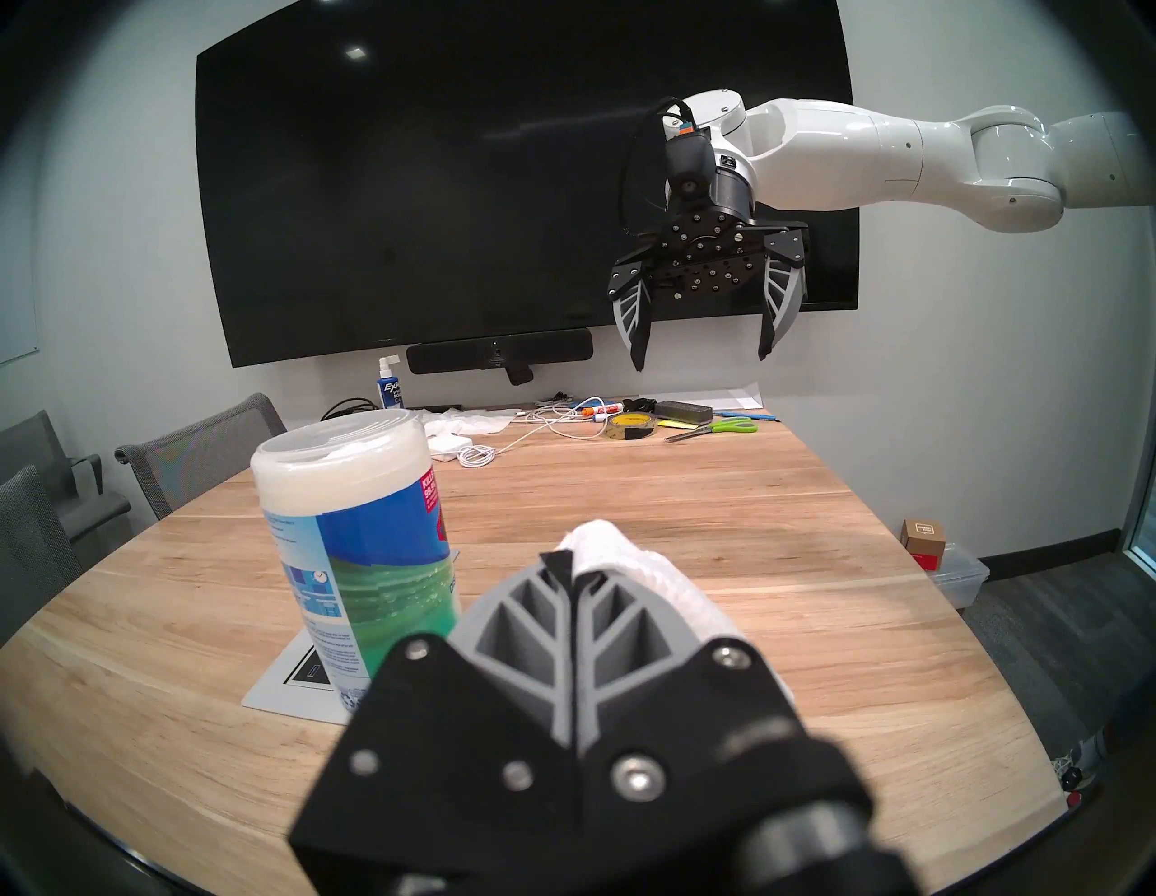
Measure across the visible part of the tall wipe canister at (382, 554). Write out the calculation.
Physical size ~ 9.8 cm
Opposite edges: (288, 578), (446, 539)
Size in pixels = sqrt((446 - 288)**2 + (578 - 539)**2) = 163 px
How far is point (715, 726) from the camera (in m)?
0.061
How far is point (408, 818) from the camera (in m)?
0.047
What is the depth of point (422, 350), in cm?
106.5
